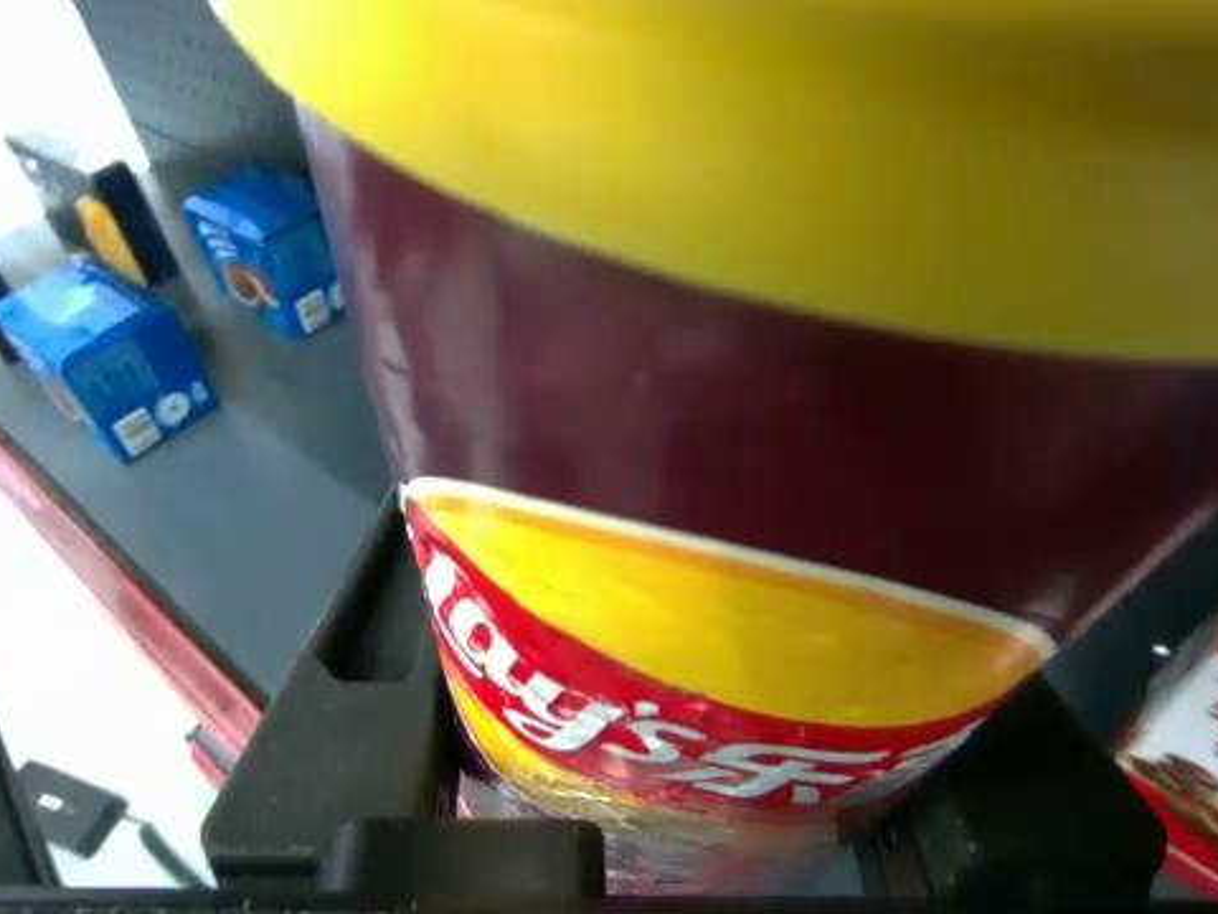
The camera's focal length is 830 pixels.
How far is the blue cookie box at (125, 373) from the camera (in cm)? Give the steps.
Real size ≈ 13.5 cm
Opposite edges: (54, 273), (169, 434)
Size in the image = √((169 - 54)² + (434 - 273)²) = 198 px
Distance from the camera = focal length × real size / size in the image = 830 × 13.5 / 198 = 56.6 cm
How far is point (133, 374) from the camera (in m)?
0.56
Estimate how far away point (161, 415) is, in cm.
59.0
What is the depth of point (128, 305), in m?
0.55
